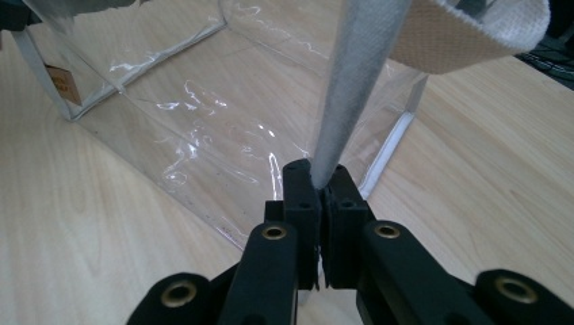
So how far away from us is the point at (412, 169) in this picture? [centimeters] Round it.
24 cm.

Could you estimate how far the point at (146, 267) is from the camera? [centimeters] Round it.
18 cm.

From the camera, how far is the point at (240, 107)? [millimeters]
276 mm.

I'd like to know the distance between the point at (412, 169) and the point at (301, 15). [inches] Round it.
10 in.

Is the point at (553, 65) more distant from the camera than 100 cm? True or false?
True.

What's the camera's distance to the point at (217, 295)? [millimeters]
61 mm.

